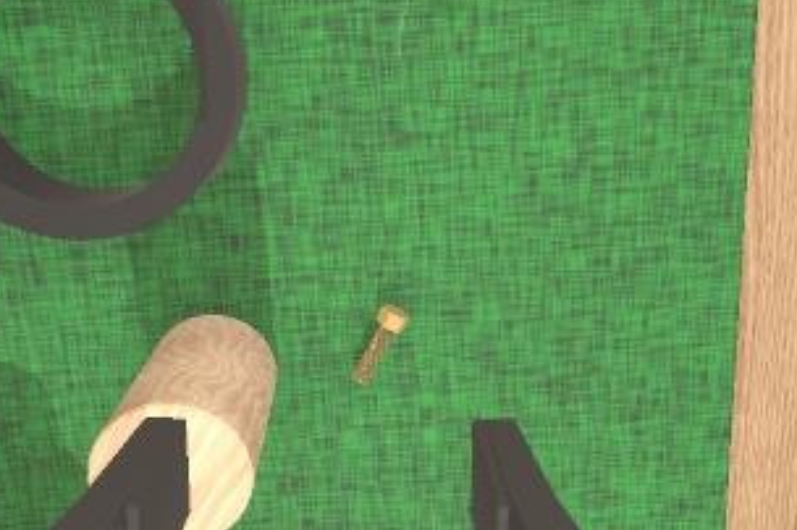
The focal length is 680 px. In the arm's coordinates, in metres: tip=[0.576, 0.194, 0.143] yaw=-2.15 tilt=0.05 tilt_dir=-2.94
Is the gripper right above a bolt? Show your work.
Bolt: pixel (381, 339)
Going straight down, the gripper lands at: (338, 306)
Offset right in the image ≈ 0.015 m
Offset up in the image ≈ -0.010 m
Image right, in the arm's axes = (cos(yaw), sin(yaw)) = (cos(-2.15), sin(-2.15)) = (-0.547, -0.837)
Image up, in the arm's axes = (-sin(yaw), cos(yaw)) = (0.837, -0.547)
Move = offset right · image right + offset up · image up = 0.015 · (-0.547, -0.837) + (-0.010) · (0.837, -0.547) = (-0.017, -0.007) m
New position = tip + move = (0.576, 0.194) + (-0.017, -0.007) = (0.559, 0.187) m
Length of the move = √((-0.017)² + (-0.007)²) = 0.018 m
Lined up (within 0.02 m)? 0.018 < 0.02, so yes
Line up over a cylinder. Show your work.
Cylinder: pixel (218, 410)
Going straight down, the gripper lands at: (338, 306)
Offset right in the image ≈ -0.032 m
Offset up in the image ≈ -0.006 m
Image right, in the arm's axes = (cos(yaw), sin(yaw)) = (cos(-2.15), sin(-2.15)) = (-0.547, -0.837)
Image up, in the arm's axes = (-sin(yaw), cos(yaw)) = (0.837, -0.547)
Move = offset right · image right + offset up · image up = -0.032 · (-0.547, -0.837) + (-0.006) · (0.837, -0.547) = (0.012, 0.030) m
New position = tip + move = (0.576, 0.194) + (0.012, 0.030) = (0.588, 0.224) m
Length of the move = √(0.012² + 0.030²) = 0.032 m
Lined up already (within 0.02 m)? 0.032 ≥ 0.02, so no
